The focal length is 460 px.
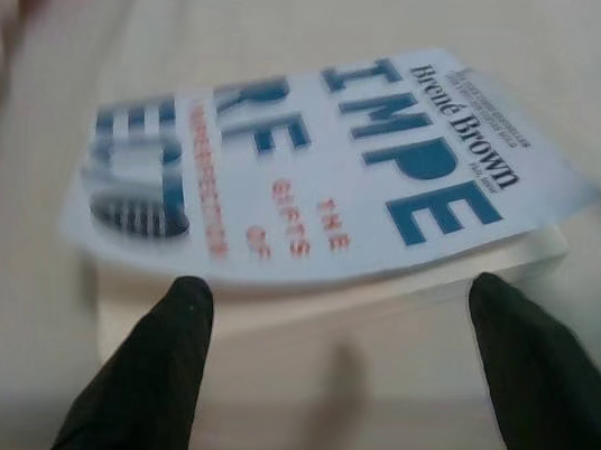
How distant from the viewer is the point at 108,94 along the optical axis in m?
0.266

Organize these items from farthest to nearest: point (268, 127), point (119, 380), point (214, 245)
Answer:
point (268, 127) > point (214, 245) > point (119, 380)

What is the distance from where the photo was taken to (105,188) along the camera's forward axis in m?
0.199

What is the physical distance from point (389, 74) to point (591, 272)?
0.141 m

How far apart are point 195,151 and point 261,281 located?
81mm

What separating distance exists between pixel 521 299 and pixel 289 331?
10.8 centimetres

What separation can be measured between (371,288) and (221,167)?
8.5 centimetres

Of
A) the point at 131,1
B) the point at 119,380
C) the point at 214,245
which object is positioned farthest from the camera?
the point at 131,1

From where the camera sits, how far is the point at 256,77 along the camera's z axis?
26.7cm

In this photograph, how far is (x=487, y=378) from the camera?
0.303 ft

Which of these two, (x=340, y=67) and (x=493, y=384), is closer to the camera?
(x=493, y=384)

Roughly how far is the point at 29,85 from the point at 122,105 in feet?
0.217

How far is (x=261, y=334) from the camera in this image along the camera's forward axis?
0.591ft

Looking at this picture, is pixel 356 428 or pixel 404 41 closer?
pixel 356 428

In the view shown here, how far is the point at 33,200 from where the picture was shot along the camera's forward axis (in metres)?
0.225

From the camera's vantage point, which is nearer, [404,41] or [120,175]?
[120,175]

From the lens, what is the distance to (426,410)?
0.170 metres

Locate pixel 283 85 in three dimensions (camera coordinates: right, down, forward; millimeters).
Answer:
(-9, -76, 252)

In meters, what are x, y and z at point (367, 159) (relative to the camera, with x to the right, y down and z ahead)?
(0.029, -0.029, 0.203)

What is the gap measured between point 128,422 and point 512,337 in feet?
0.212

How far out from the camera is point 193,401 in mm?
85

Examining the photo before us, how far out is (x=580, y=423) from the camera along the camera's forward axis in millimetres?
61

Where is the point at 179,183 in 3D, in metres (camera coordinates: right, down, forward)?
(-0.052, -0.018, 0.200)
